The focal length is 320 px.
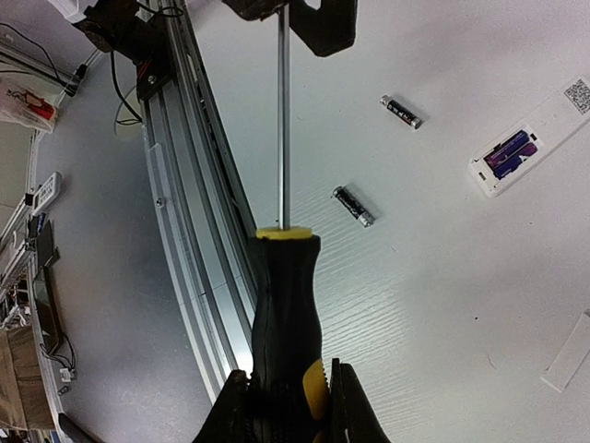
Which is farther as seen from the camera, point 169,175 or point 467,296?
point 169,175

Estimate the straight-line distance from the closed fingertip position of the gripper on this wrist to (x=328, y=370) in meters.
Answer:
0.18

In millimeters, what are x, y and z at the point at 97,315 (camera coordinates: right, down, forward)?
(-280, 136, 394)

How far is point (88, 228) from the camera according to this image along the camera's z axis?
0.43m

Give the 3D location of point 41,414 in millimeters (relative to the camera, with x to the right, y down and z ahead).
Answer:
(-709, 554, 600)

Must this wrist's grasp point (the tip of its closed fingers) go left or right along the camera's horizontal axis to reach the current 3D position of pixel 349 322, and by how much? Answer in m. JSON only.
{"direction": "right", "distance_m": 0.052}

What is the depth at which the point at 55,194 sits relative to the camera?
48.3cm

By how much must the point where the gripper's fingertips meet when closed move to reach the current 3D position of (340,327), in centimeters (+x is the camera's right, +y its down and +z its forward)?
(4.5, 3.7, 16.4)

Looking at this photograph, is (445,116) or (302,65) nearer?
(445,116)

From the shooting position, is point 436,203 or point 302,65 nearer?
point 436,203

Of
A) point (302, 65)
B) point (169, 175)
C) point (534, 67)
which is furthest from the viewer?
point (169, 175)

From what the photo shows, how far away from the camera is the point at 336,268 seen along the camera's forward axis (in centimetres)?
26.7

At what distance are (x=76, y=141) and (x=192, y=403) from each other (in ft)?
1.71

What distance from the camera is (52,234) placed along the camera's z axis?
1.633 ft

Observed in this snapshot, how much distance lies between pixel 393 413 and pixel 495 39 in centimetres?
35.7

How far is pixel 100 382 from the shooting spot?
0.38 metres

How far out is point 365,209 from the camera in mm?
265

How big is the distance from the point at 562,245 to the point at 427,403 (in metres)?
0.17

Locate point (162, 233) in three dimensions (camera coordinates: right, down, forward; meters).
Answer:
(-0.145, 0.013, 0.347)

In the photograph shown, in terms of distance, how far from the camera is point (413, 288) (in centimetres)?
23.6

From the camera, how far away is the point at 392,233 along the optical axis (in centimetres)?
25.1

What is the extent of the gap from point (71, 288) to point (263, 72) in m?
0.45

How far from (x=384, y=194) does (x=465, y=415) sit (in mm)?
200

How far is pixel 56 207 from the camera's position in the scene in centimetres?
50.7

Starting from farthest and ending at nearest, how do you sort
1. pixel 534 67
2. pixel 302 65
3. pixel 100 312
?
pixel 100 312 → pixel 302 65 → pixel 534 67

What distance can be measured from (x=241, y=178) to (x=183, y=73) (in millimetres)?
201

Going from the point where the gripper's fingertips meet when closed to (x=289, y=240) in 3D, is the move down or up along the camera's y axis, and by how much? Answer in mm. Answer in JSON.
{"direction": "up", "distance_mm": 48}
